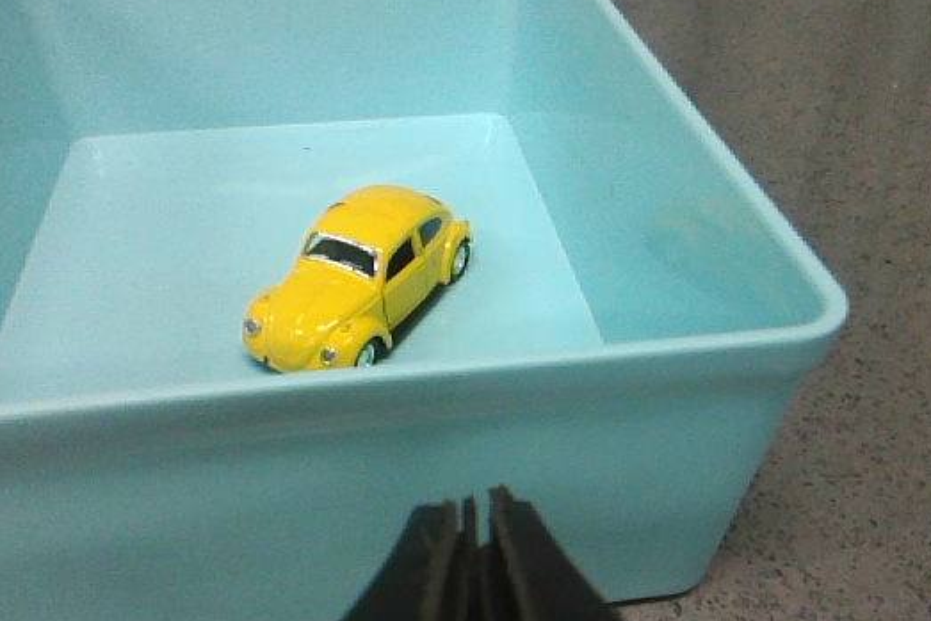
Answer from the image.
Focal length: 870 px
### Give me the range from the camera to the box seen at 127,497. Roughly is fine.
175 mm

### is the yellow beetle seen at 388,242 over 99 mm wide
No

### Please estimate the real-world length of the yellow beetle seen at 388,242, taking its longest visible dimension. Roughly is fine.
88 mm

